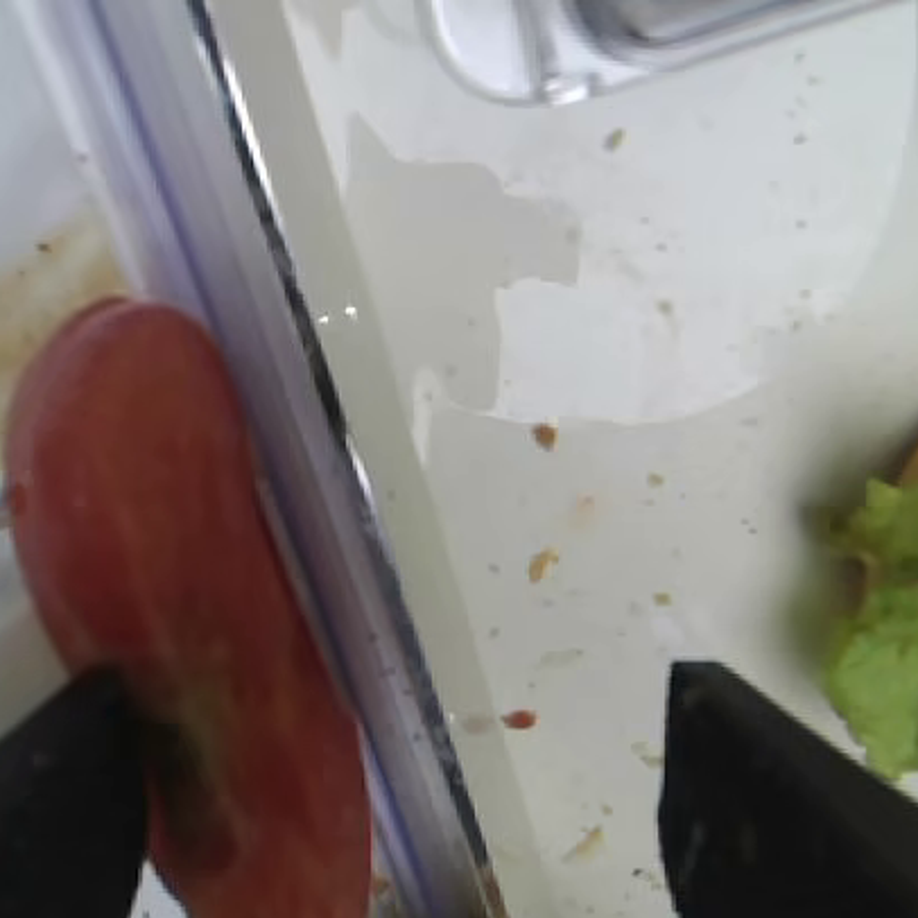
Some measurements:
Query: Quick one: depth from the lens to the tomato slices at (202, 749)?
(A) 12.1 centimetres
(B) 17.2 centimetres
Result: A
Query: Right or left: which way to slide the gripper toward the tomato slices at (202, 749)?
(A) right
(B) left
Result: B
